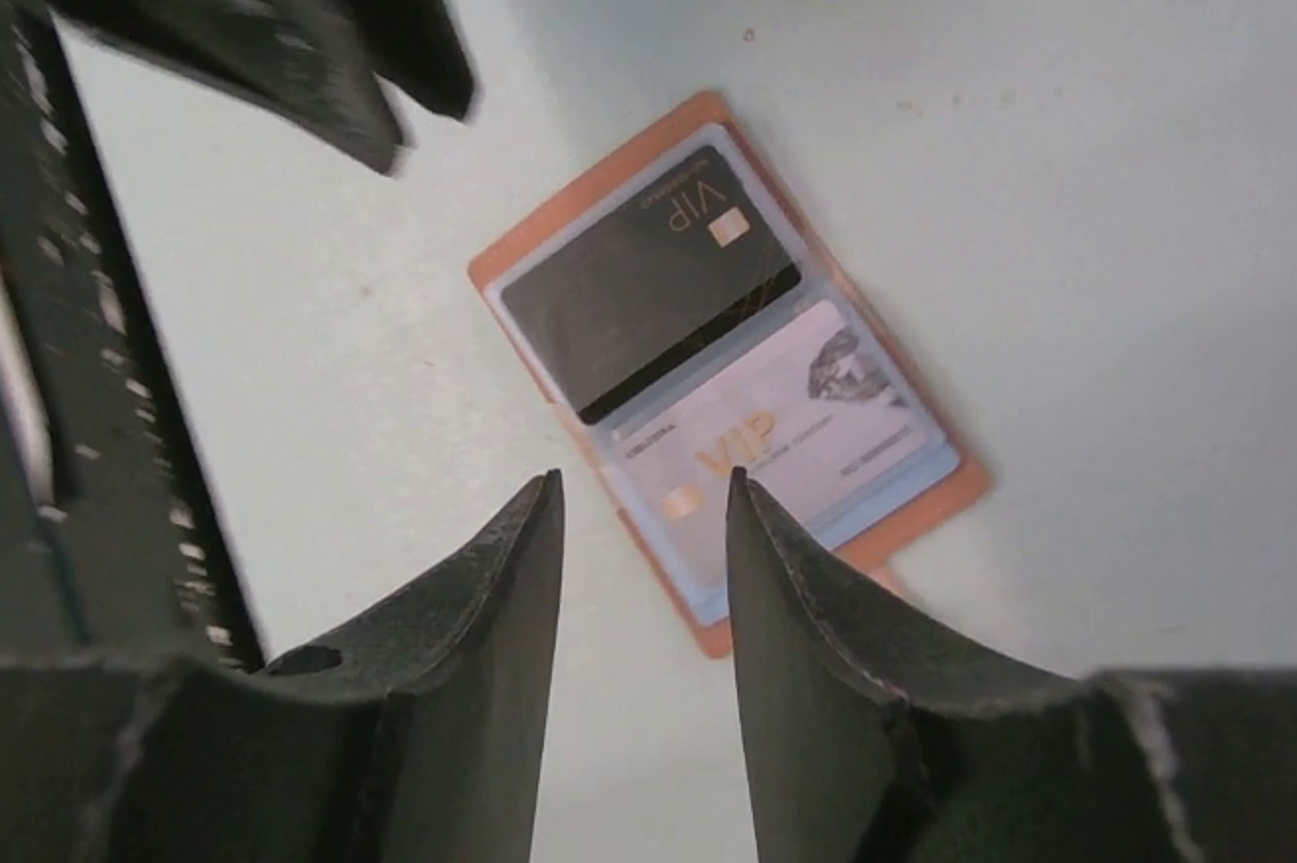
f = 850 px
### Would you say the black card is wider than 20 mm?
yes

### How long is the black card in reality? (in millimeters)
about 84 mm

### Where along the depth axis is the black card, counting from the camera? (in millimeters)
about 272 mm

